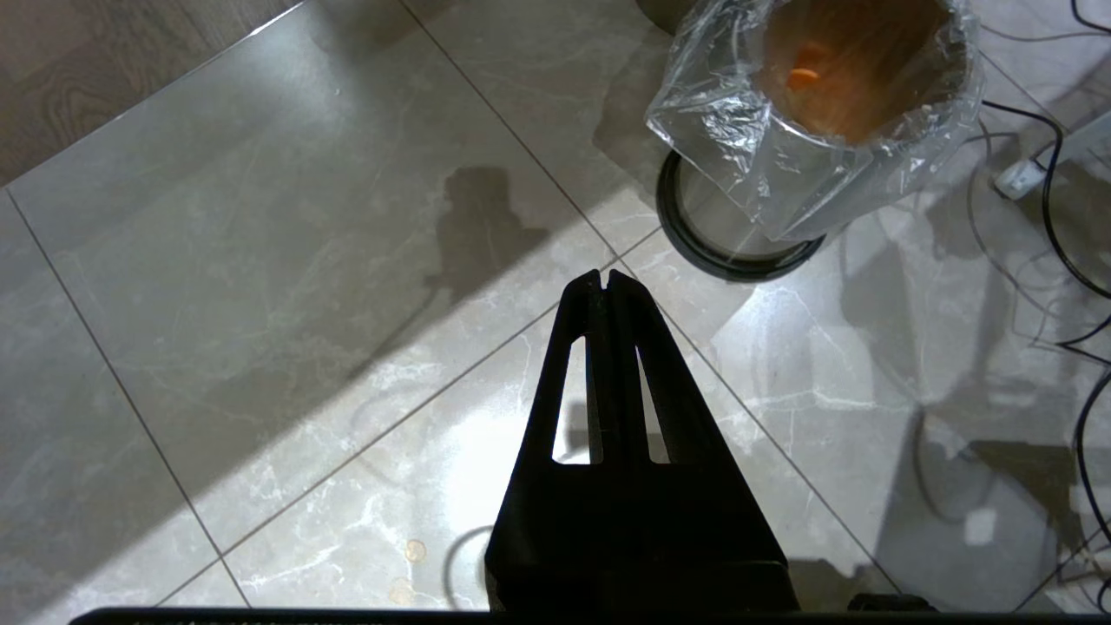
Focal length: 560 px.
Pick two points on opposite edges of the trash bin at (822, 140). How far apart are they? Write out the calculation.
Physical size ≈ 23.4 cm
Opposite edges: (665, 140), (963, 140)
Apparent size = 963 - 665 = 298 px
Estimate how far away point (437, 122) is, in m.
0.800
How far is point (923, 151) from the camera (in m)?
0.447
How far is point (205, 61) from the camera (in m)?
0.832
